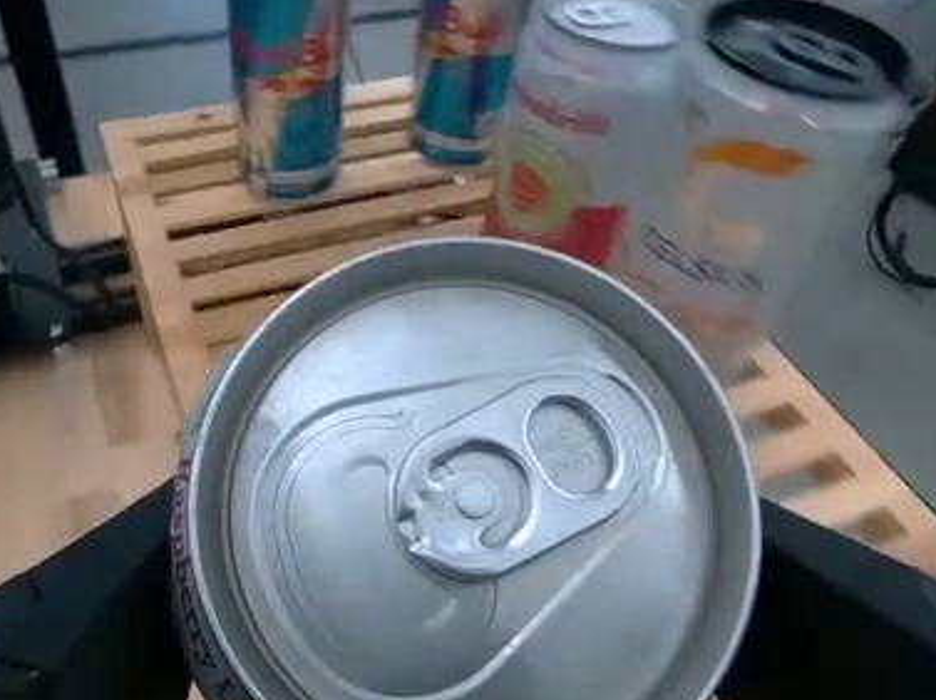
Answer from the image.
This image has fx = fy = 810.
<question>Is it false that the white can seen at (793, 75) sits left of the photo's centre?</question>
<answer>Yes.</answer>
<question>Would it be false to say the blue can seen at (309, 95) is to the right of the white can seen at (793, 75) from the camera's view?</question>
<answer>Yes.</answer>
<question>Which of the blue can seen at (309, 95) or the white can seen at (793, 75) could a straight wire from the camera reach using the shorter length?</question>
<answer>The white can.</answer>
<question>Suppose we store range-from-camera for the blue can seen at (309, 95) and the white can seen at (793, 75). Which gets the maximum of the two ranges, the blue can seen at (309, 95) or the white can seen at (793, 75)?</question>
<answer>The blue can.</answer>
